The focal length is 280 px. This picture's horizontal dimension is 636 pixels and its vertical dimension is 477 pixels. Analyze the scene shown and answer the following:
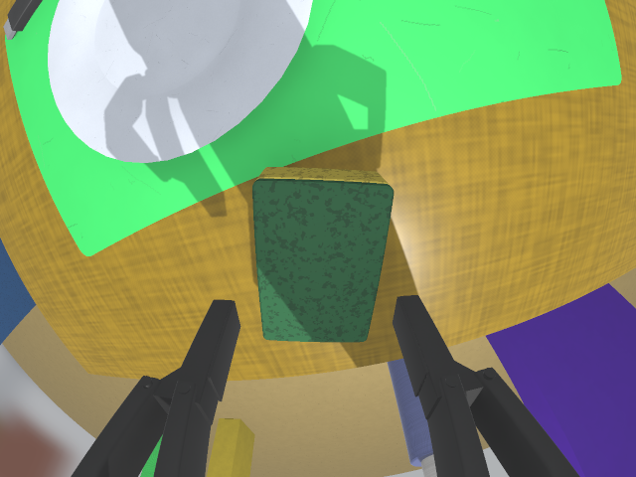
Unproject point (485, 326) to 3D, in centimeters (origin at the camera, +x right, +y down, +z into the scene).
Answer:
(15.0, 7.9, 21.3)

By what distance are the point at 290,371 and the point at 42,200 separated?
26.3 centimetres

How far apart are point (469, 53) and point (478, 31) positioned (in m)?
0.017

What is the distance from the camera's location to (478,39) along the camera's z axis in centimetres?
11.4

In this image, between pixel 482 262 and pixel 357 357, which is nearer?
pixel 482 262

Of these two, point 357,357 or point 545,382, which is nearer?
point 357,357

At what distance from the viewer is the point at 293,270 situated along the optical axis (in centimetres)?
14.0

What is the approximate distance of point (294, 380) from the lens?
5.455 ft

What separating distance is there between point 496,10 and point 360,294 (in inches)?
7.47

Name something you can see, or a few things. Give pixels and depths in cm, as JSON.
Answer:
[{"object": "plate", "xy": [167, 69], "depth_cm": 11.7}, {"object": "sponge", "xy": [319, 250], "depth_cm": 13.5}]

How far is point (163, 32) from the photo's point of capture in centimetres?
10.7

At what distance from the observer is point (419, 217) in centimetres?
16.5

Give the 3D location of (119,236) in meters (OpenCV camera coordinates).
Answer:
(-0.140, -0.002, 0.165)

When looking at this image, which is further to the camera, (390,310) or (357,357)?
(357,357)

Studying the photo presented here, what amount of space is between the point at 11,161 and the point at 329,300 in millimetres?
292

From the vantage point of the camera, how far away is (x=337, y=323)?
0.515 feet

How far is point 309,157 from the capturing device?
0.149m

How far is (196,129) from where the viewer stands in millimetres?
126
